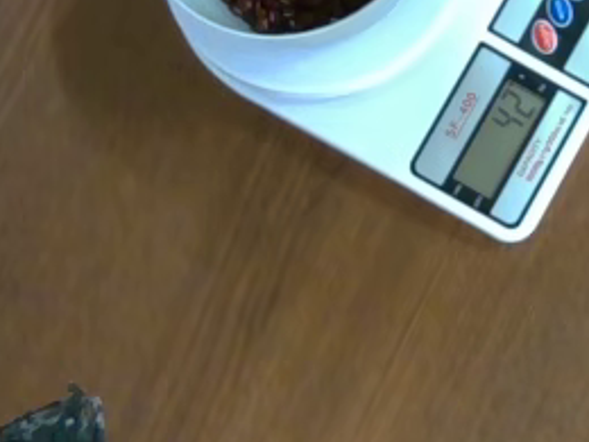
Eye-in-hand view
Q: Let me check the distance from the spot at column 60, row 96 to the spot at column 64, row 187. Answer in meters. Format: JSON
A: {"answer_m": 0.047}
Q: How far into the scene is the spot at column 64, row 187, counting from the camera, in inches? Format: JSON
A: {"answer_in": 15.8}
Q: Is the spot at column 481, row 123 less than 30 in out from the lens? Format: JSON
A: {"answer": true}
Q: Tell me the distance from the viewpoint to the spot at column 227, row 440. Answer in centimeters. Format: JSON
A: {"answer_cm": 36.2}
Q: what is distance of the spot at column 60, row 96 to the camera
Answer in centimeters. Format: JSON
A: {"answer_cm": 40.7}
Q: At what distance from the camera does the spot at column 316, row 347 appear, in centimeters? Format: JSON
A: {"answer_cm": 35.4}
